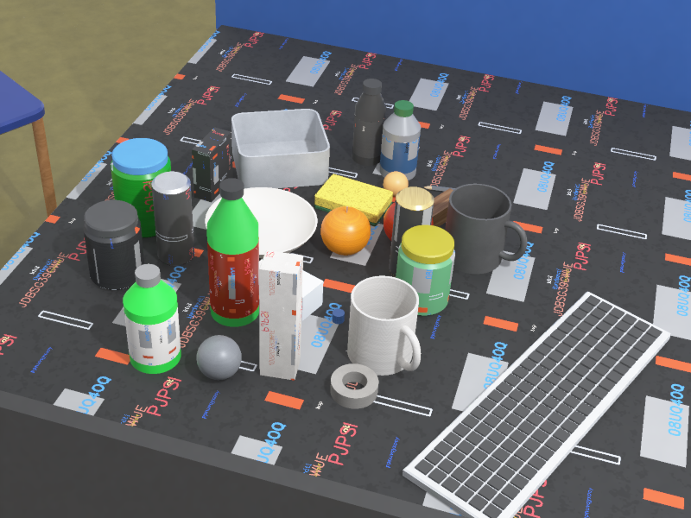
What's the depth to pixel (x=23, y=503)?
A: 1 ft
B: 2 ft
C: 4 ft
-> C: 4 ft
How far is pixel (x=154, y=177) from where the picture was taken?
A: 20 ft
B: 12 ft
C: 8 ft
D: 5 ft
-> D: 5 ft
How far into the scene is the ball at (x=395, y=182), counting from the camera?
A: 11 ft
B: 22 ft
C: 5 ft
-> C: 5 ft
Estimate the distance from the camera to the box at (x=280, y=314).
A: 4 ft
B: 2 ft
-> A: 4 ft
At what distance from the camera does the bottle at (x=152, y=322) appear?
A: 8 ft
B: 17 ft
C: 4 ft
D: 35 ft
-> C: 4 ft
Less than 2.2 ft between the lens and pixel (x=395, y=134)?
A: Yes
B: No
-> B: No
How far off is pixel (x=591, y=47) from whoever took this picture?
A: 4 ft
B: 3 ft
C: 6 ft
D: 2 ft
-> C: 6 ft
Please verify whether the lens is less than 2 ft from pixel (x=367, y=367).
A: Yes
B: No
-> B: No
